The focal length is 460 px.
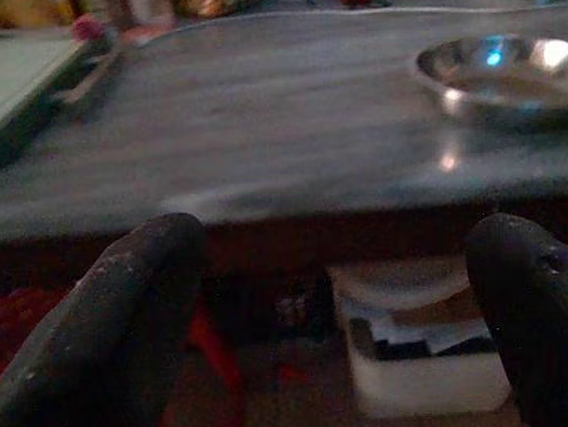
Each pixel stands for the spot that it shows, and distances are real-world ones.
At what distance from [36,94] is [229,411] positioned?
741mm

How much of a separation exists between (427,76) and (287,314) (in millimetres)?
760

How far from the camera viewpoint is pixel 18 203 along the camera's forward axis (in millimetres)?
281

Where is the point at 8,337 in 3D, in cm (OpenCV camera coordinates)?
(-31.2, 14.1, 54.0)

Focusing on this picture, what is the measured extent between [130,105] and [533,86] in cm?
31.2

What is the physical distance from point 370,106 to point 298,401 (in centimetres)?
76.4

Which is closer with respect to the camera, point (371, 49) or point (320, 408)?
point (371, 49)

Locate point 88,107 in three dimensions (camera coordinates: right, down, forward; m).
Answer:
(-0.158, -0.086, 0.383)

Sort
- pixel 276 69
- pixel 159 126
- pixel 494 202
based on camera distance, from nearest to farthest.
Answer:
1. pixel 494 202
2. pixel 159 126
3. pixel 276 69

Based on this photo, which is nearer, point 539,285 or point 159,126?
point 539,285

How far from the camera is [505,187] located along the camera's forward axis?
0.256 meters

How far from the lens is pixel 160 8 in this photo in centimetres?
58.5

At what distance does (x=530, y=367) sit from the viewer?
73 mm

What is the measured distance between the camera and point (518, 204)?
0.260m

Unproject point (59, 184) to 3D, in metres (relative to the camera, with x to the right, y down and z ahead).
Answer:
(-0.139, -0.018, 0.294)

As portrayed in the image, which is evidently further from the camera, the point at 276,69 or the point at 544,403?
the point at 276,69

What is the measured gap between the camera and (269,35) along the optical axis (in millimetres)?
516

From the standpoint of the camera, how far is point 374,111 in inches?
13.16

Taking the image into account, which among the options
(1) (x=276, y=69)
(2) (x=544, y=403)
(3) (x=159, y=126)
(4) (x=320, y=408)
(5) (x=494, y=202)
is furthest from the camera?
(4) (x=320, y=408)

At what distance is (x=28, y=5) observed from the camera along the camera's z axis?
53.2cm

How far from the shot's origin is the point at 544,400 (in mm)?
69

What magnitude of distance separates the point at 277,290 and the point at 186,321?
2.961ft

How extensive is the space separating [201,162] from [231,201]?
0.158ft
